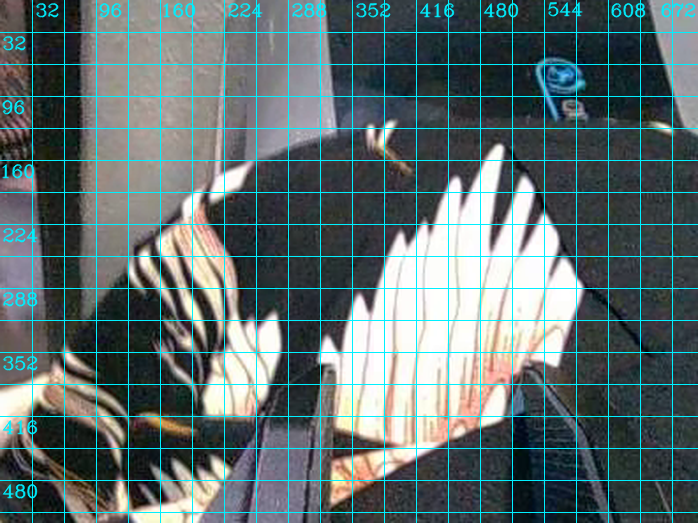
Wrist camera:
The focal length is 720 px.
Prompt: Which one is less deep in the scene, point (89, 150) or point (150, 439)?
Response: Point (150, 439).

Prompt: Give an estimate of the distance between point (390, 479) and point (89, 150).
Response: Approximately 41.2 centimeters.

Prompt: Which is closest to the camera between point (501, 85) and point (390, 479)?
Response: Point (390, 479).

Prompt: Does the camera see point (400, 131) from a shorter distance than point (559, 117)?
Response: Yes.

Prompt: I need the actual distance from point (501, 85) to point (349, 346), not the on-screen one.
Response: Approximately 9.8 centimeters.

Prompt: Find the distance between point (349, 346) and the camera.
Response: Approximately 12.4 centimeters.

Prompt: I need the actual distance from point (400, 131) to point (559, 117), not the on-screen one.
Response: Approximately 6.4 centimeters.

